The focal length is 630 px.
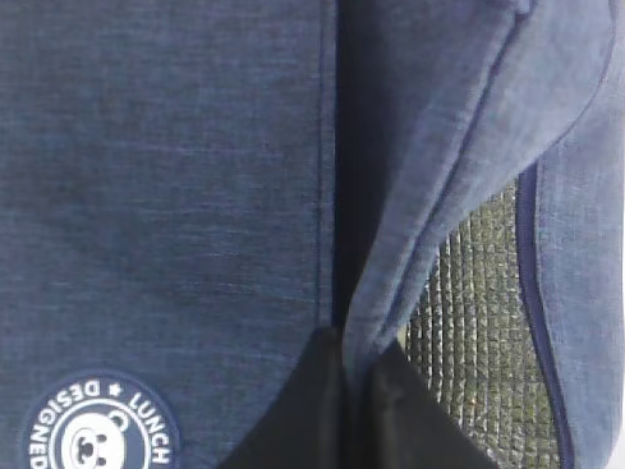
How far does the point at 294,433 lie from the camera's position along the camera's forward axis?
83 mm

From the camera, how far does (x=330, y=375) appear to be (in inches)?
3.87

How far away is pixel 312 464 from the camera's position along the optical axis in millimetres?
76

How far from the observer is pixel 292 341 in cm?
12.9

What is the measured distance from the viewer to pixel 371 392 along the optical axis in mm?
98

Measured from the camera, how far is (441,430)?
0.272 ft

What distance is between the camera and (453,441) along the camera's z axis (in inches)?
3.16

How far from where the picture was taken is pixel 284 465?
0.076 m

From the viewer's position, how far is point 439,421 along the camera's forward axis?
8.5cm
